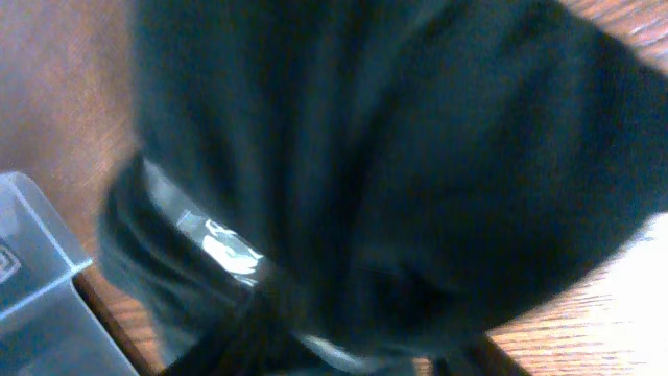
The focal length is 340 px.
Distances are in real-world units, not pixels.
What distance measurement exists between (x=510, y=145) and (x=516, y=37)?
2.4 cm

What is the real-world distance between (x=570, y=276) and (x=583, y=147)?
0.118ft

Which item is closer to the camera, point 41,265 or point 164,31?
point 164,31

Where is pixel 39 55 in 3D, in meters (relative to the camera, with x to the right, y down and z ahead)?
(-0.135, -0.060, 0.155)

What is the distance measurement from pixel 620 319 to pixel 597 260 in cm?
2.0

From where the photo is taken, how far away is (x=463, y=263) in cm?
9.3

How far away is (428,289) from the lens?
0.317 feet

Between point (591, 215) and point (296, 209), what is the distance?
0.080 metres

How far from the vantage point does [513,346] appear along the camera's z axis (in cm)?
10.4

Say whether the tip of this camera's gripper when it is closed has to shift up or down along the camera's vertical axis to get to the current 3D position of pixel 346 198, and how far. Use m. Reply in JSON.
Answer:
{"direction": "up", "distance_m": 0.031}

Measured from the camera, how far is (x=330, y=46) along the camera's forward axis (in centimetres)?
9.2

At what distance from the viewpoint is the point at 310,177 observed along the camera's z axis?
0.106 meters

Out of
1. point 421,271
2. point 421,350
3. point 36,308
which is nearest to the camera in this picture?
point 421,350

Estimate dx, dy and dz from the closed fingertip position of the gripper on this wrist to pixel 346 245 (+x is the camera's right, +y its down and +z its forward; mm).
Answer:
(5, -16, 12)

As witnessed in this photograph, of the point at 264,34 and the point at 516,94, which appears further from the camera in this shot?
the point at 264,34

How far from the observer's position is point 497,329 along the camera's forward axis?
10.3cm

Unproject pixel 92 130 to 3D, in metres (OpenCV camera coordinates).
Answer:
(-0.111, -0.026, 0.156)

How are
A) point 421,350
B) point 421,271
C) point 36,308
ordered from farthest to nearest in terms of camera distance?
point 36,308, point 421,271, point 421,350

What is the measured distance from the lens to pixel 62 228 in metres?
0.194

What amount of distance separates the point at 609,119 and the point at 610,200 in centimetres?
1.8

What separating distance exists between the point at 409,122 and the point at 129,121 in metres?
0.120

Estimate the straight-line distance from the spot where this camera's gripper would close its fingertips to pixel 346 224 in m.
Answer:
0.026

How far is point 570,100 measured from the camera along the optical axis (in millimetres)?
74

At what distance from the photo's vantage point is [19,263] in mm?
178

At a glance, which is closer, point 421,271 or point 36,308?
point 421,271

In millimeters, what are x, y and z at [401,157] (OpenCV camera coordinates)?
(19, -8, 93)

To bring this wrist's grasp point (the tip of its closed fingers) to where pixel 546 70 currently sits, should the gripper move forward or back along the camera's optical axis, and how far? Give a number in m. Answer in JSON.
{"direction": "back", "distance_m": 0.020}
